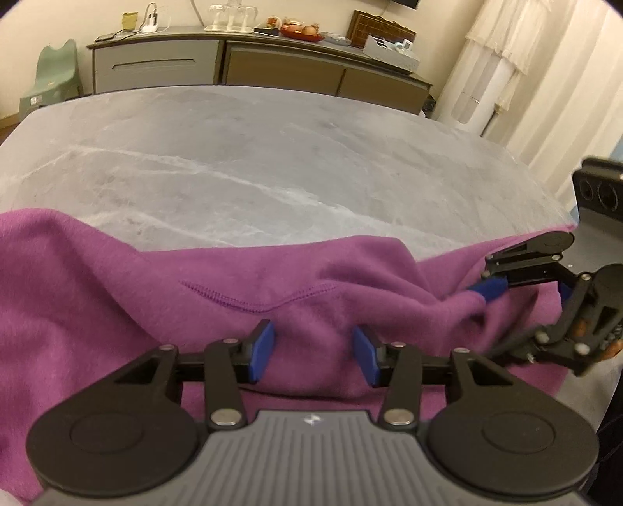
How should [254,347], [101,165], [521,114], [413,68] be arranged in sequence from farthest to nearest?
[521,114], [413,68], [101,165], [254,347]

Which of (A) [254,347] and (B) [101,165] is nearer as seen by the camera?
(A) [254,347]

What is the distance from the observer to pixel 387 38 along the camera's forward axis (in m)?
1.36

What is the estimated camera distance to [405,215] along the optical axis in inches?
12.07

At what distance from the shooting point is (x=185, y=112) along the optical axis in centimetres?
34.0

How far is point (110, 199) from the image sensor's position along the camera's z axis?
0.707 feet

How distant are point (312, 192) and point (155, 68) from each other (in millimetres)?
1258

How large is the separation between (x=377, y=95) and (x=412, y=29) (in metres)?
0.69

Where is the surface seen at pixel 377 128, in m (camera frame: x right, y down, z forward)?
(0.111, -0.240, 0.455)

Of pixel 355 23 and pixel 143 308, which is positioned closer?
pixel 143 308

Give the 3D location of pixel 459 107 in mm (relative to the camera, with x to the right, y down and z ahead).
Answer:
(963, -1066, 1549)

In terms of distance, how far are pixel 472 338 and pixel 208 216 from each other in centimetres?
22.6

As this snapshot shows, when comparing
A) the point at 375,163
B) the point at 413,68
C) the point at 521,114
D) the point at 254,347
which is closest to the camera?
the point at 254,347

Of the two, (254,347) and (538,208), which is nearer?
(254,347)

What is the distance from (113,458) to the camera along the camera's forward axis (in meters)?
0.04

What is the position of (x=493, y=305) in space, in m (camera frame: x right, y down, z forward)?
(0.138, 0.027, 0.194)

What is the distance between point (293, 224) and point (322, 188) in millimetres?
67

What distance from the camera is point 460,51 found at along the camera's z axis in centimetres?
150.7

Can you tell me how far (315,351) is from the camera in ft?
0.49

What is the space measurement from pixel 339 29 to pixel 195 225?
5.817ft

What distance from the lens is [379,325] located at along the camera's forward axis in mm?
155

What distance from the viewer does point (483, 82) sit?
4.445 ft

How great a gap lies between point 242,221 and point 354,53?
141.5cm
